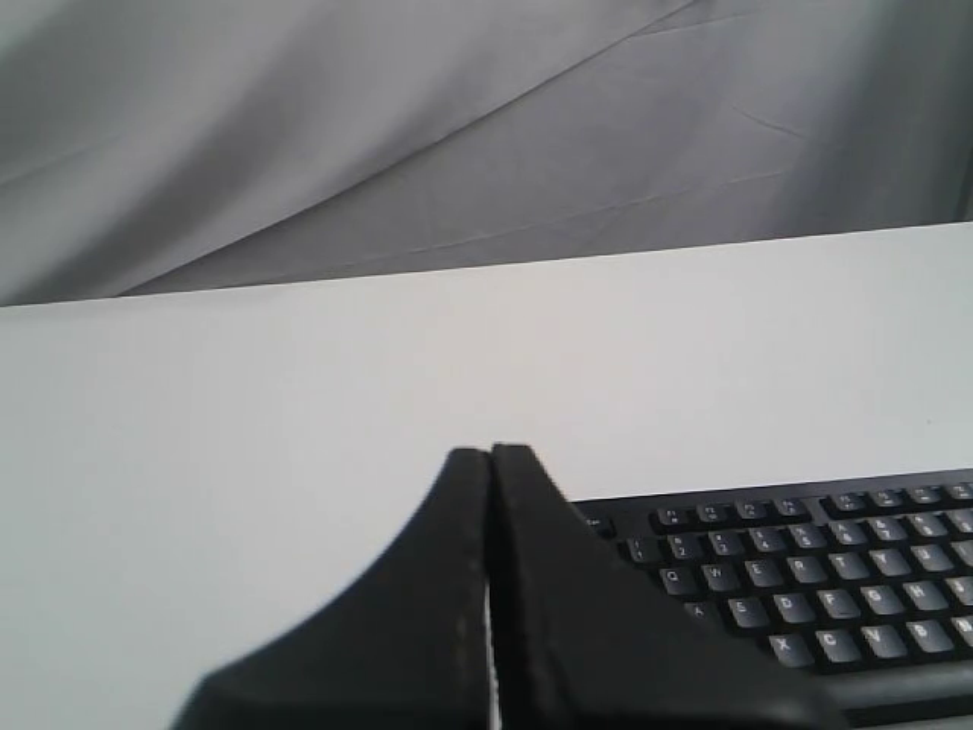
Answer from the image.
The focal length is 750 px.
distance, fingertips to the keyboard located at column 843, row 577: 0.27 meters
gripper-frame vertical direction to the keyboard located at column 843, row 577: down
